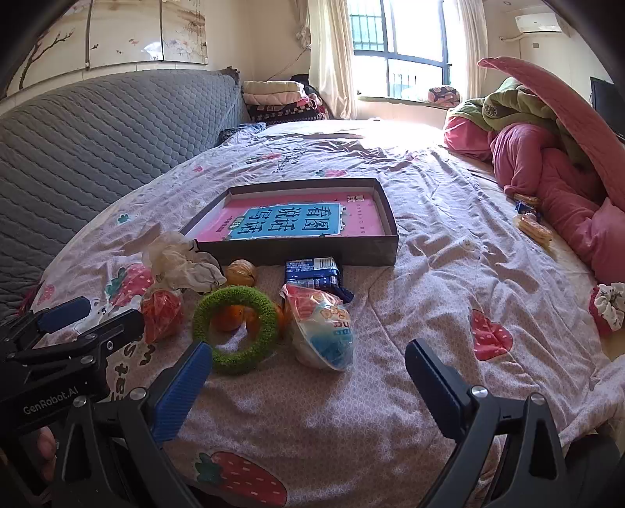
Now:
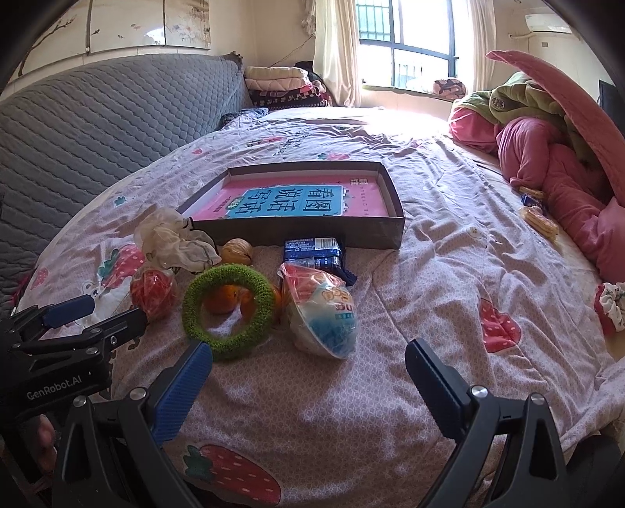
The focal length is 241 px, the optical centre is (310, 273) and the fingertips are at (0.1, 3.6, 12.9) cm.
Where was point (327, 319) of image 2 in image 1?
[326, 335]
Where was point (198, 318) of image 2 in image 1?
[207, 336]
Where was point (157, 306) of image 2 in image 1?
[167, 324]
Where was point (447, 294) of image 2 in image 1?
[439, 307]
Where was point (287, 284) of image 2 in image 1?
[289, 304]
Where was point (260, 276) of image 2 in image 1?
[264, 296]
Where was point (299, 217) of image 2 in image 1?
[298, 237]
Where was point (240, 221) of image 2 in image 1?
[243, 242]
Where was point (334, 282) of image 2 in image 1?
[332, 301]
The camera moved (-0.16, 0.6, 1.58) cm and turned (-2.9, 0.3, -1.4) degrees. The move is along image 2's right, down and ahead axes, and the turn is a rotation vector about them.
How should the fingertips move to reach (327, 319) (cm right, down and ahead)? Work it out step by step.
In image 1: (326, 335)
Lens distortion: small
With the camera's turn undone = (326, 335) rotated by (2.9, -0.3, 1.4) degrees = (323, 322)
Disparity in x = 323 − 327 = -4 px, too small to triangulate
Depth ≈ 14.9 cm
Right of the camera = (x − centre x) × depth ÷ focal length = (327 − 310) × 14.9 ÷ 241 = 1.1 cm
Down from the camera = (y − centre y) × depth ÷ focal length = (319 − 273) × 14.9 ÷ 241 = 2.8 cm
Offset = (right, down, depth) − fingertips = (1.1, 2.8, 14.9) − (0.1, 3.6, 12.9) = (1.0, -0.8, 2.0) cm
Would closing now pinch that exact spot? no
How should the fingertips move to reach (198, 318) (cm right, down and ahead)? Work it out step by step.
In image 1: (207, 336)
Lens distortion: small
With the camera's turn undone = (207, 336) rotated by (2.9, -0.3, 1.4) degrees = (205, 321)
Disparity in x = 205 − 198 = 7 px, too small to triangulate
Depth ≈ 17.2 cm
Right of the camera ≈ -8.7 cm
Down from the camera ≈ 3.5 cm
Offset = (right, down, depth) − fingertips = (-8.7, 3.5, 17.2) − (0.1, 3.6, 12.9) = (-8.8, -0.1, 4.3) cm
Would closing now pinch that exact spot? no
